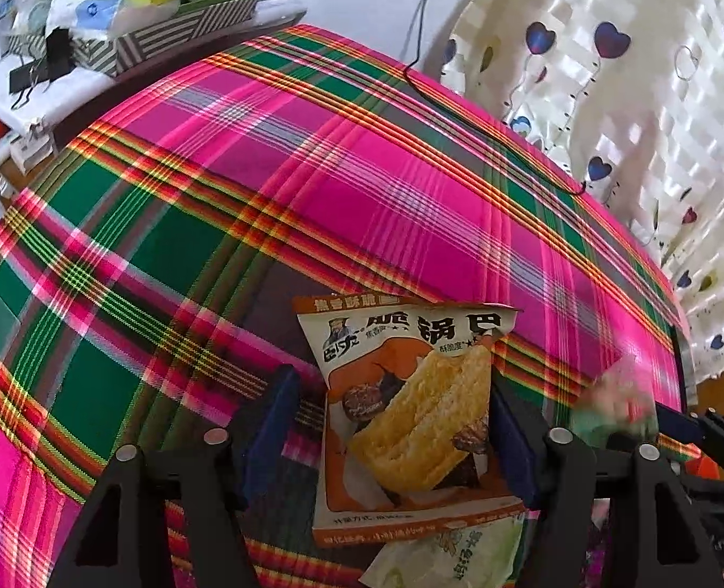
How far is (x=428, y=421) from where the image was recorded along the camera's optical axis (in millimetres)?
83

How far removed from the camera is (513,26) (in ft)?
0.94

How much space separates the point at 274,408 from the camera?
0.298 feet

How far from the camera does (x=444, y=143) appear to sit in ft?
0.86

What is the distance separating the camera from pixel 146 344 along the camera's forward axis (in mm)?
108

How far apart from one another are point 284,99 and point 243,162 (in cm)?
8.4

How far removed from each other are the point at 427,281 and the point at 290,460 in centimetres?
11.5

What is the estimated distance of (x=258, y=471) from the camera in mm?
75

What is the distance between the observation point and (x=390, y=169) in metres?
0.21

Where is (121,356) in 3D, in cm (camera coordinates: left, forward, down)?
(9.5, 10.2, 2.5)

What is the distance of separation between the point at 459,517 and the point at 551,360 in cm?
14.1

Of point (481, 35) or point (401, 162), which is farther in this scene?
point (481, 35)

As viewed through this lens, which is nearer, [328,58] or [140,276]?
[140,276]

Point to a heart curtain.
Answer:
[652,89]

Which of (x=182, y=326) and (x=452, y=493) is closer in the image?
(x=452, y=493)

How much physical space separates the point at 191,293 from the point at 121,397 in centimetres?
5.3

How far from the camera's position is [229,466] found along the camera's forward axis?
2.74 inches

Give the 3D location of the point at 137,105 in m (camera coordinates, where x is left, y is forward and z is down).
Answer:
(0.158, 0.157, -0.127)
